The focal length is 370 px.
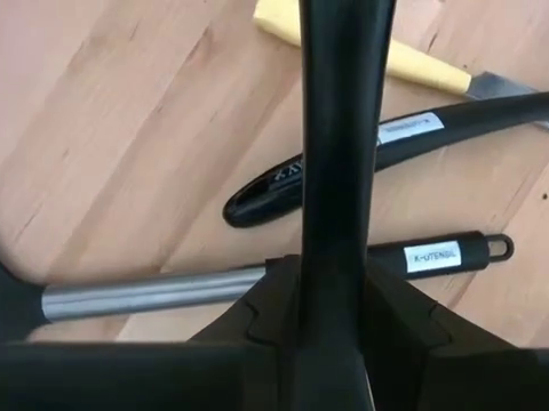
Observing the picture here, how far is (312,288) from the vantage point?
0.086 meters

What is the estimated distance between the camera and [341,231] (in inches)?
3.18

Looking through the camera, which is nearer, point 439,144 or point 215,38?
point 439,144

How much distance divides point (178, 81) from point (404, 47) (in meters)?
0.111

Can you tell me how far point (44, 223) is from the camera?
187 millimetres

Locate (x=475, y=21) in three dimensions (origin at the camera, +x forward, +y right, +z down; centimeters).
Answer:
(18.3, 10.3, -9.5)

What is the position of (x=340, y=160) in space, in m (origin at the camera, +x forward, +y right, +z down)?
(0.076, 0.014, -0.009)

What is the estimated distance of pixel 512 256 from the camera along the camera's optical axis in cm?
18.6

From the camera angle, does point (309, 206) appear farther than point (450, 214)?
No

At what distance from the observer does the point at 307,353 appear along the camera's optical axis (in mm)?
90

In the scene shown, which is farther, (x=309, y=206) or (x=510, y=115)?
(x=510, y=115)

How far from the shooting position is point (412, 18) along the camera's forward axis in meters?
0.183

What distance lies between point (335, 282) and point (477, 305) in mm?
141

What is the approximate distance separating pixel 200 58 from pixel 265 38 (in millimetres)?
34

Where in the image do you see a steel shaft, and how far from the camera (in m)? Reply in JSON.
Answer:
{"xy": [152, 290], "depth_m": 0.176}

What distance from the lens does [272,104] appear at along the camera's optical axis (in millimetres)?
184

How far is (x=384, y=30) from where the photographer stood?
6.9cm

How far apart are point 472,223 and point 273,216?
0.104 m
